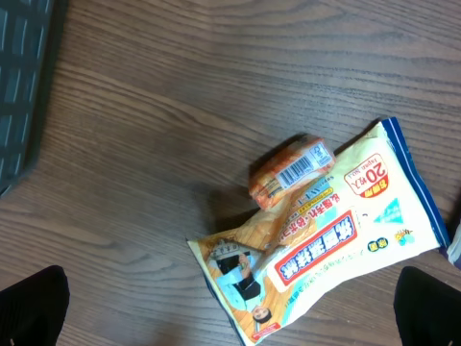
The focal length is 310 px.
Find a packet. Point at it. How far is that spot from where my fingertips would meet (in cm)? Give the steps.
Where the fingertips would meet: at (223, 284), depth ≈ 9.5 cm
Packet: at (355, 221), depth ≈ 28.3 cm
Ahead = object depth - fingertip depth = 28.3 - 9.5 = 18.8 cm
Right of the fingertips ≈ 11.9 cm
Down from the fingertips ≈ 1.0 cm
Distance = √(ahead² + right² + down²) = √(18.8² + 11.9² + 1.0²) = 22.3 cm
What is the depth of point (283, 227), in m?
0.273
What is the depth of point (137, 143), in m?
0.311
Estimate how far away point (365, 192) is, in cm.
27.4
